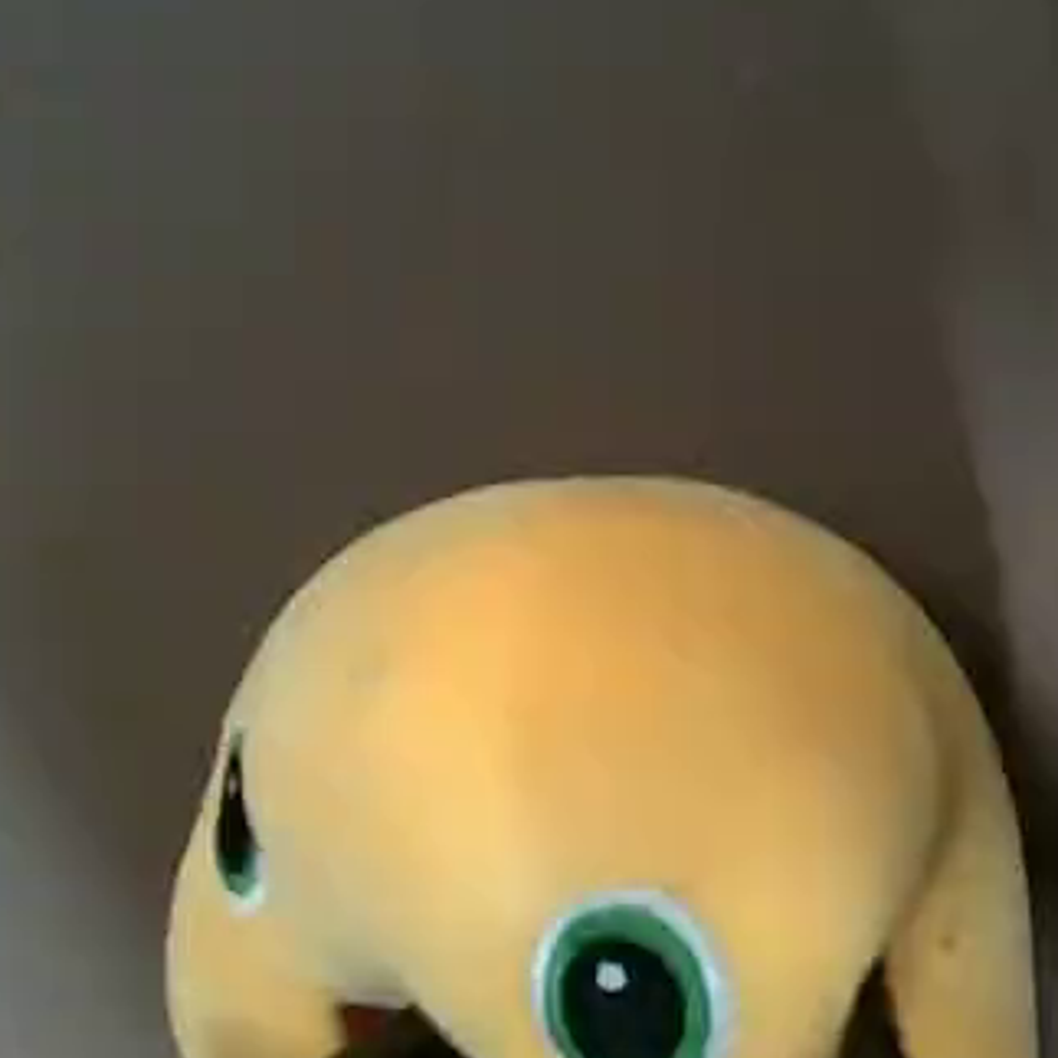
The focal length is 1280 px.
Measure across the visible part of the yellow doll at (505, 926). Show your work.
Physical span ≈ 10.8 cm
Endpoints: (171, 926), (1026, 926)
Span in pixels = 1026 − 171 = 855 px
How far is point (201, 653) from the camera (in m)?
0.194
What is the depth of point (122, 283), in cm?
17.3
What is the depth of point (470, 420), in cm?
17.8
